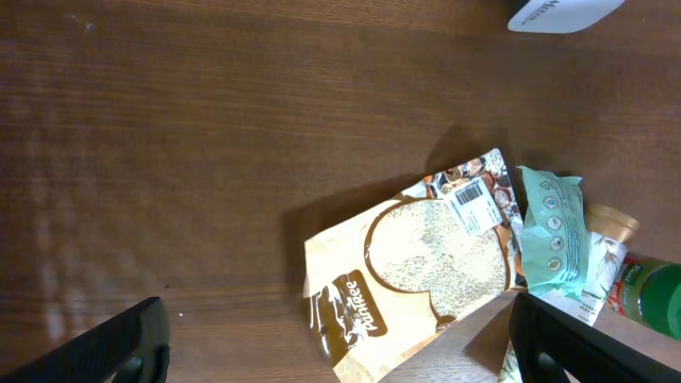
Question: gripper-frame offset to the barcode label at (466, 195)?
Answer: 0.120 metres to the right / 0.077 metres down / 0.227 metres forward.

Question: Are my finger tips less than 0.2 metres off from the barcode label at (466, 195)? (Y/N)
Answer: N.

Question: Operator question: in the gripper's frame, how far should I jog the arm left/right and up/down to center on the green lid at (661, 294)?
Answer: 0.282 metres to the right / 0.141 metres down.

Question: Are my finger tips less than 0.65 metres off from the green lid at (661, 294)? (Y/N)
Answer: Y.

